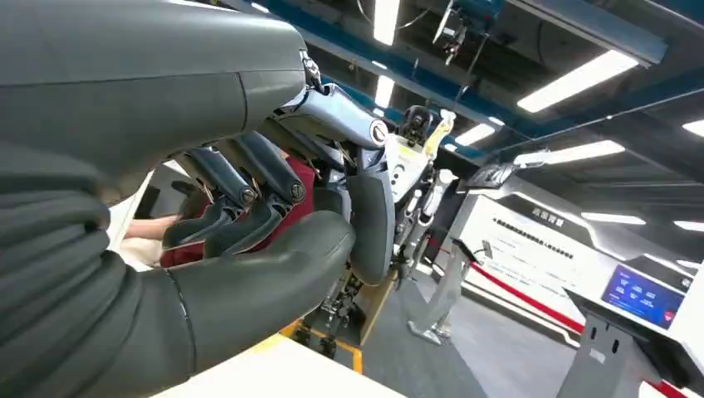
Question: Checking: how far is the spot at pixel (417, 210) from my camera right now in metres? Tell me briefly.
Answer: 2.08 meters, roughly.

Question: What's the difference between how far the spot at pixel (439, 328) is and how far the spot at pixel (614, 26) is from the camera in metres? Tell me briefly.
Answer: The gap is 1.50 meters.

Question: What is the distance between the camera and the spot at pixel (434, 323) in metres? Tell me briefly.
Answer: Depth: 3.31 meters.

